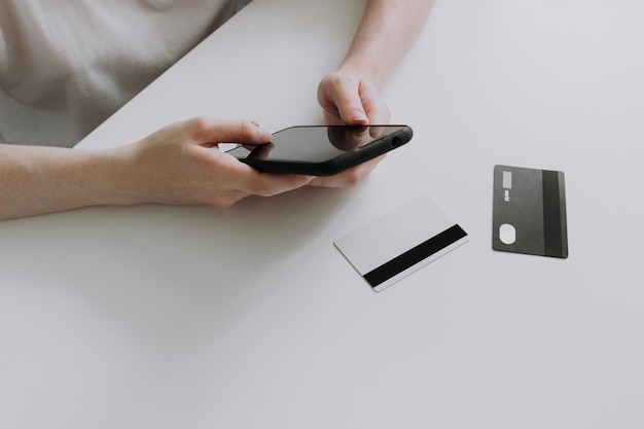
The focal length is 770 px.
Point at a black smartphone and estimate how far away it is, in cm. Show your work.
Position in the image: (322, 148)
Opposite edges: (227, 152), (410, 136)
Size in pixels = sqrt((410 - 227)^2 + (152 - 136)^2) = 184 px
Physical size ≈ 13.3 cm
Depth = focal length * physical size / size in pixels = 770 * 13.3 / 184 = 55.7 cm
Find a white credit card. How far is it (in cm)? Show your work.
Position in the image: (400, 242)
Opposite edges: (349, 261), (455, 222)
Size in pixels = sqrt((455 - 349)^2 + (261 - 222)^2) = 113 px
Physical size ≈ 8.6 cm
Depth = focal length * physical size / size in pixels = 770 * 8.6 / 113 = 58.6 cm
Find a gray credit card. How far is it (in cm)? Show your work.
Position in the image: (529, 212)
Opposite edges: (515, 167), (543, 255)
Size in pixels = sqrt((543 - 515)^2 + (255 - 167)^2) = 92 px
Physical size ≈ 7.2 cm
Depth = focal length * physical size / size in pixels = 770 * 7.2 / 92 = 60.3 cm
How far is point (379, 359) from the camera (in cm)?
53.3
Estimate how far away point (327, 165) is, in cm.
52.9
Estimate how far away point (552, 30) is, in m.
0.73
